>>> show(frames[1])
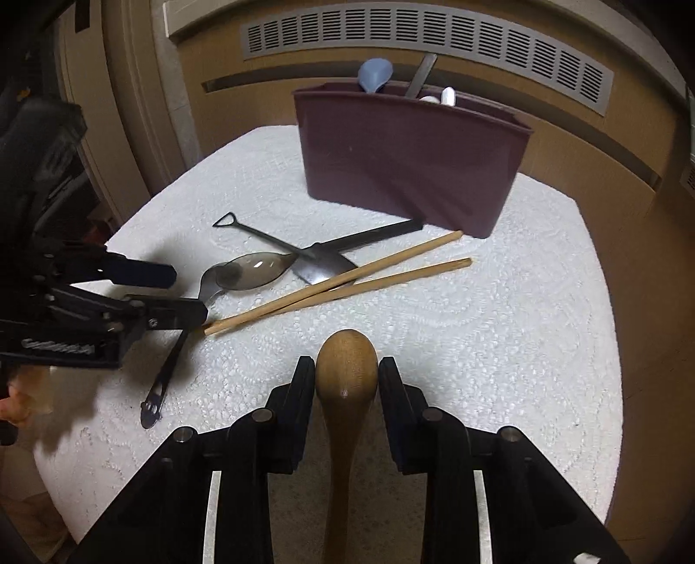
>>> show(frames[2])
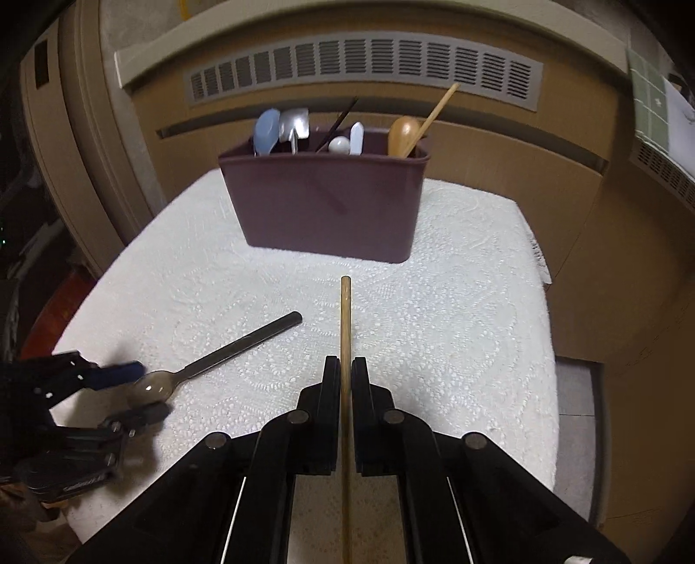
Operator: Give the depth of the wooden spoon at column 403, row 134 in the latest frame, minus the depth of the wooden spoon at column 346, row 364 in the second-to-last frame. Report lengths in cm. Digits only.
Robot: 9.7
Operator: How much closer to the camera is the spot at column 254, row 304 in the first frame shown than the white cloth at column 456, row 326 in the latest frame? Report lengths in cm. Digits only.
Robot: 3.1
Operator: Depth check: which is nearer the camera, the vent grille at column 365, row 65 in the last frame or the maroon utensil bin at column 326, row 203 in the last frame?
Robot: maroon utensil bin
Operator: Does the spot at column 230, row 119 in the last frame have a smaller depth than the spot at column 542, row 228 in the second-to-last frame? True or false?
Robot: false
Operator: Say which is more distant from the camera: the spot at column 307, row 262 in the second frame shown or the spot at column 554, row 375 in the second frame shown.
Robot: spot at column 307, row 262 in the second frame shown
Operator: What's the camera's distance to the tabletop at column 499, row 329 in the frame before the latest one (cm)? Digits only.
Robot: 15.3
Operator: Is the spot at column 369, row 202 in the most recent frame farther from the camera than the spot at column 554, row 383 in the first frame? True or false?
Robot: true
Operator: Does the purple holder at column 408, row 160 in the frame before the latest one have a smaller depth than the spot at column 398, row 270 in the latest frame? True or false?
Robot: true
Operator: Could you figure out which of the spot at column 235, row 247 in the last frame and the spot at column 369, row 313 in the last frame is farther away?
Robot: spot at column 235, row 247 in the last frame
